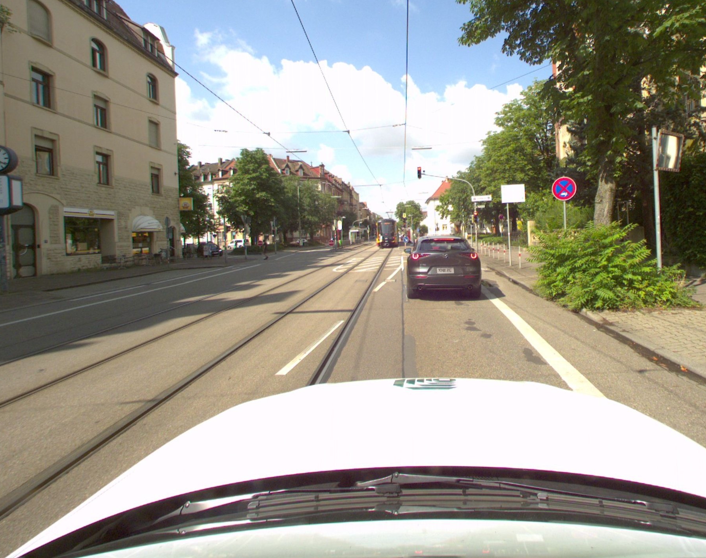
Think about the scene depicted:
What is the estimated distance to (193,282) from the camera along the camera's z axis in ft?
57.7

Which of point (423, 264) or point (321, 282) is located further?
point (321, 282)

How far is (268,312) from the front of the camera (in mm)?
8512

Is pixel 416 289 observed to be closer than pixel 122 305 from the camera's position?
Yes

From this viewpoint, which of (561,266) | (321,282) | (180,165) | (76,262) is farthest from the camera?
(180,165)

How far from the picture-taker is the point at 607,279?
21.6 feet

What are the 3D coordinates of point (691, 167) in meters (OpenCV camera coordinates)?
(8.50, -2.71, 8.04)

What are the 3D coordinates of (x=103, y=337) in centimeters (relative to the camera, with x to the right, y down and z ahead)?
(-408, 90, 748)

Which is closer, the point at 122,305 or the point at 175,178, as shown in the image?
the point at 122,305

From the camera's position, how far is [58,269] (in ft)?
76.0

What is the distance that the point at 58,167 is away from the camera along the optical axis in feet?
75.3

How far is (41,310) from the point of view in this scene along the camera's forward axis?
1275 cm

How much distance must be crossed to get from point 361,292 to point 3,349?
6533 millimetres

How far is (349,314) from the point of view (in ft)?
25.2

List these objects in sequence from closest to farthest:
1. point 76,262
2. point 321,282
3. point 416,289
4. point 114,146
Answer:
1. point 416,289
2. point 321,282
3. point 76,262
4. point 114,146

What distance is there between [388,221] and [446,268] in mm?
37024

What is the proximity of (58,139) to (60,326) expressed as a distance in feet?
61.5

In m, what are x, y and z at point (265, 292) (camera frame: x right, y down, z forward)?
(-2.37, 0.34, 11.68)

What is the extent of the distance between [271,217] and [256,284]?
39137 mm

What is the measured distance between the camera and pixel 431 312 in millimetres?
8270

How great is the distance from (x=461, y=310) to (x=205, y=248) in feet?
108

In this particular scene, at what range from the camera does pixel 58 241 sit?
76.0ft

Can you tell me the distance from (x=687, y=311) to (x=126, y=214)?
3057 centimetres
